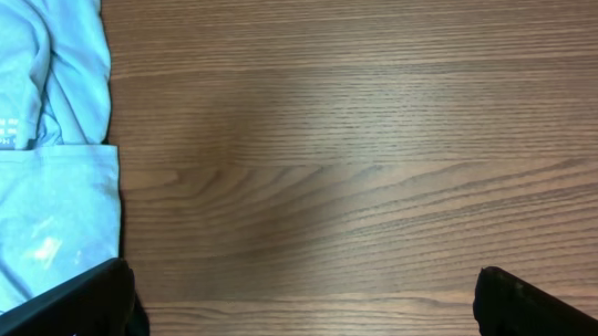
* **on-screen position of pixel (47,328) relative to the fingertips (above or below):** below
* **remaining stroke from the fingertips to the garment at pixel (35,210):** 18 cm
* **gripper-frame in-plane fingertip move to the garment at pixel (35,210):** left by 23 cm, then down by 10 cm
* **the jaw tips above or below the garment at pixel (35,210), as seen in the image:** below
